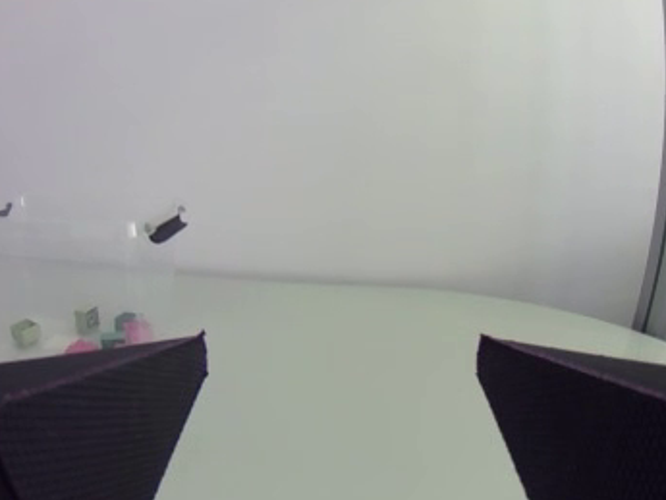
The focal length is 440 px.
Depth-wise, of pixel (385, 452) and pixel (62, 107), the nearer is pixel (385, 452).
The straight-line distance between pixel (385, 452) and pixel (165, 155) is 26 in.
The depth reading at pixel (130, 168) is 31 in.
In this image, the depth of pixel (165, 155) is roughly 30 in.
